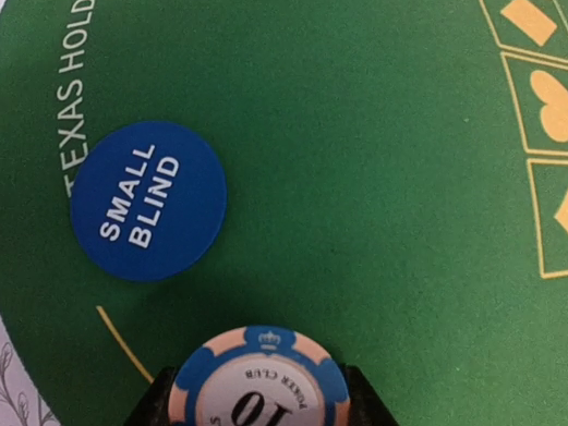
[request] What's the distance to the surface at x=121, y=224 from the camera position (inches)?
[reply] 4 in.
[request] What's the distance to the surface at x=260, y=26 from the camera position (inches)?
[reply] 5 in.
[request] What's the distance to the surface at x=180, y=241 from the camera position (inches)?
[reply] 4 in.
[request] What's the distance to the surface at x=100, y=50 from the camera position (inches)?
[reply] 5 in.
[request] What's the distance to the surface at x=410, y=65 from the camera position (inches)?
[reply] 5 in.
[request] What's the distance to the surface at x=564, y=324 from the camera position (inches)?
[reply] 4 in.
